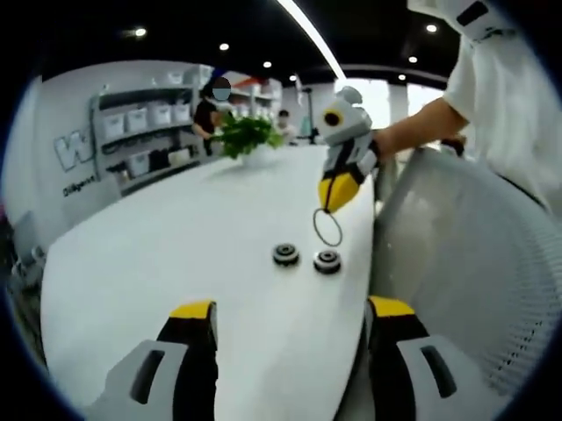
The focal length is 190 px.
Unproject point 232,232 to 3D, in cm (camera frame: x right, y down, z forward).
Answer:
(-11.7, 3.7, 38.1)

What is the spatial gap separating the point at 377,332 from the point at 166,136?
3.088 metres

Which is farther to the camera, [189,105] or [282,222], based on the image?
[189,105]

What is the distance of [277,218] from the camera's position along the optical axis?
1.398 ft

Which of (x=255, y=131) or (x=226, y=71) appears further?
(x=226, y=71)

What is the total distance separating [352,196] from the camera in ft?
0.688

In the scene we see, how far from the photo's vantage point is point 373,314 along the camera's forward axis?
84 mm

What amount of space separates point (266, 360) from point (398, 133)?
39.2 centimetres

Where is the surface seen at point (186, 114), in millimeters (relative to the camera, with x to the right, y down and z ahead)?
(-1332, -1332, 1941)

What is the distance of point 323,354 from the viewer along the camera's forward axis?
151mm

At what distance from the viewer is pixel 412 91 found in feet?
10.976

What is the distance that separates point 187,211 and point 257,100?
12.734 ft

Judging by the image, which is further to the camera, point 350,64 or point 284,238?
point 350,64

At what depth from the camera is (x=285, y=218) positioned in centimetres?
42.4

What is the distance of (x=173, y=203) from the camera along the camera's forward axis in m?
0.573

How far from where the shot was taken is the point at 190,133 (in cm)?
255.4

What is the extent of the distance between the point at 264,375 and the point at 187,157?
2.809 m
